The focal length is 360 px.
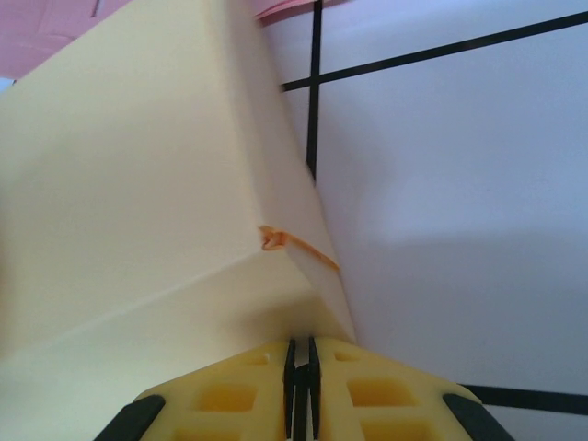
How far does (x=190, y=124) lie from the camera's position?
0.101m

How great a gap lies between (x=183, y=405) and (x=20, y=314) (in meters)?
0.079

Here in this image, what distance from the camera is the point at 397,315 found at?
0.315 feet

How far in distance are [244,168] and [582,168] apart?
84 mm

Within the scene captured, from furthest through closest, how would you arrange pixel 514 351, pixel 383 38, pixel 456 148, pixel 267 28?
pixel 267 28
pixel 383 38
pixel 456 148
pixel 514 351

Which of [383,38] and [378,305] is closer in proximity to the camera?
[378,305]

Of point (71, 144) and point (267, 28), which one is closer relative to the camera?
point (71, 144)

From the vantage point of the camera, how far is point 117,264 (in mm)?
99

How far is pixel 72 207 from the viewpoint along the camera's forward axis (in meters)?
0.113

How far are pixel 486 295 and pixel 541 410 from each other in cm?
2.6

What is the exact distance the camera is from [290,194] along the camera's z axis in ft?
0.330

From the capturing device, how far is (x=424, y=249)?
0.099m

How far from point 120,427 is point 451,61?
0.126m

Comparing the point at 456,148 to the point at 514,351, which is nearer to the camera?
the point at 514,351

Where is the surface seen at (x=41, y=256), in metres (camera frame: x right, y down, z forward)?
(-0.079, 0.011, 0.112)

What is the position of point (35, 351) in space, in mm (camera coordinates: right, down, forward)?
(-73, 37, 101)

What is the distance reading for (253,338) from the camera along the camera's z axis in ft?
0.327

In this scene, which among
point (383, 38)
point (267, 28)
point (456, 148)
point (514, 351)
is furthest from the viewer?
point (267, 28)

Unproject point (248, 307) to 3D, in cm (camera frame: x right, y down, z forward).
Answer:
(-1.2, 2.2, 9.3)

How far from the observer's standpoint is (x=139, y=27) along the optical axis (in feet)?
0.400

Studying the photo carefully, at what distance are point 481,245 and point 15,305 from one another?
0.135 m

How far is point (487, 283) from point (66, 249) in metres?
0.118

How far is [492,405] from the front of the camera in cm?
8.2
